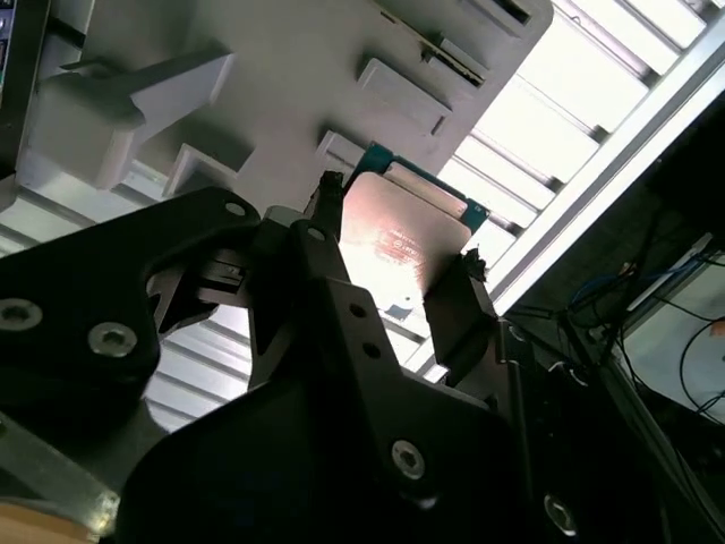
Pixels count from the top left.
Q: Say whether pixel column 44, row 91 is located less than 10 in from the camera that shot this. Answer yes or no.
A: yes
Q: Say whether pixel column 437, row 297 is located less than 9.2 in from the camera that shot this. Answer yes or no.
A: yes
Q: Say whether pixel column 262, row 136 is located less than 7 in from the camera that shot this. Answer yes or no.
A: no
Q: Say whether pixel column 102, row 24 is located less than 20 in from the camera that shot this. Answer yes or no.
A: yes
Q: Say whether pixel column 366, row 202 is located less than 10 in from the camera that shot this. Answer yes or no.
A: yes
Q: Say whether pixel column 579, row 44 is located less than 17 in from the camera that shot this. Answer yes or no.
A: yes
